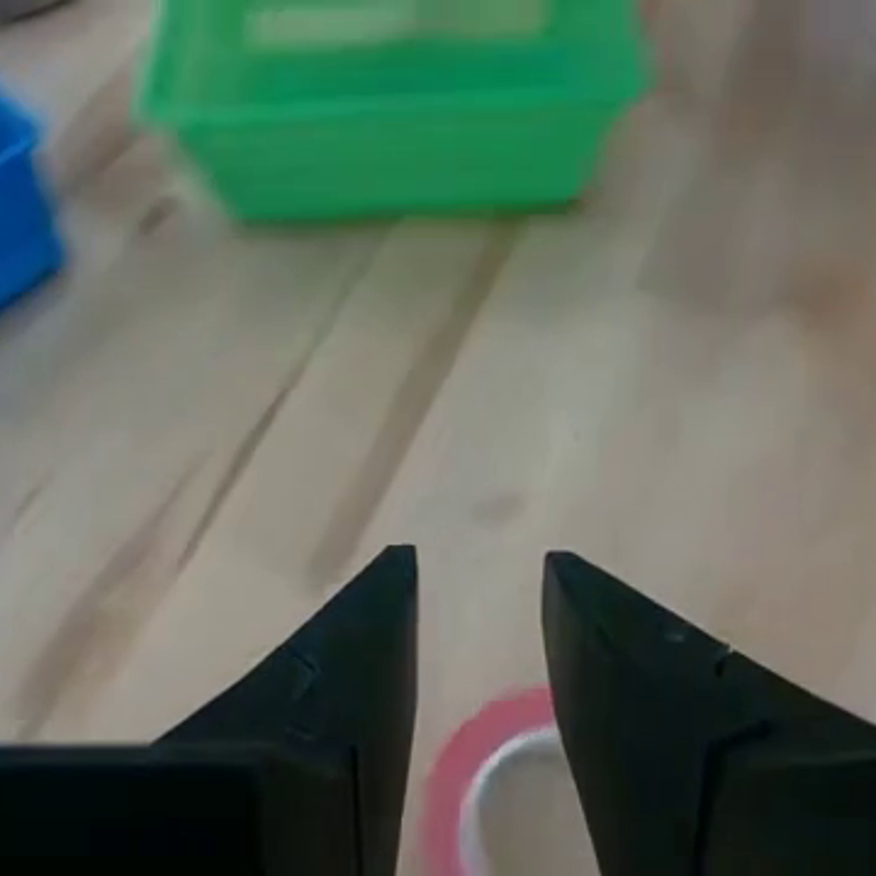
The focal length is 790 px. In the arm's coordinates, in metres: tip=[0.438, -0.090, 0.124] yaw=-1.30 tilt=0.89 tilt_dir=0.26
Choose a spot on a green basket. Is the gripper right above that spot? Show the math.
Green basket: at (349, 108)
Spot straight below the gripper: (439, 738)
Offset right in the picture ~ -0.027 m
Offset up in the picture ~ 0.162 m
Picture right, in the arm's axes = (cos(yaw), sin(yaw)) = (cos(-1.30), sin(-1.30)) = (0.267, -0.964)
Picture up, in the arm's axes = (-sin(yaw), cos(yaw)) = (0.964, 0.267)
Move = offset right * picture right + offset up * picture up = -0.027 * (0.267, -0.964) + 0.162 * (0.964, 0.267) = (0.149, 0.069) m
Goal = tip + move = (0.438, -0.090) + (0.149, 0.069) = (0.587, -0.021) m
Distance to move = sqrt(0.149**2 + 0.069**2) = 0.164 m
Lined up (within 0.02 m)? 0.164 >= 0.02, so no
